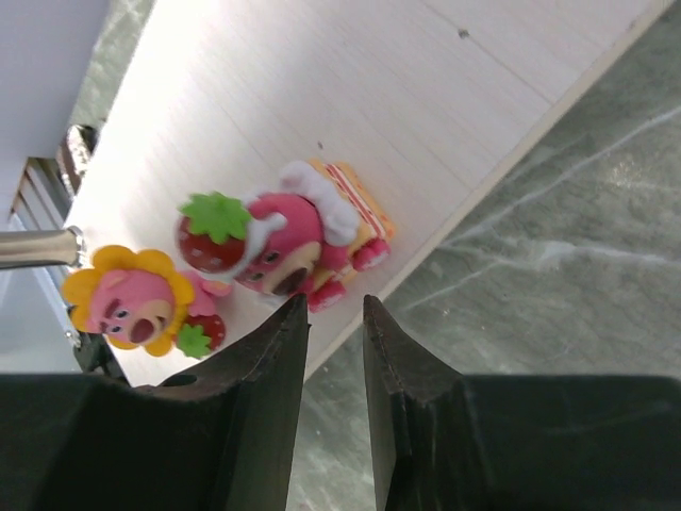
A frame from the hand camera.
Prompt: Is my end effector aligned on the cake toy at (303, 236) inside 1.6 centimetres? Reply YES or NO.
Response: NO

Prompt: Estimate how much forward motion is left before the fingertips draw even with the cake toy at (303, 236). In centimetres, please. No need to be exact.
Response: It's 1 centimetre.

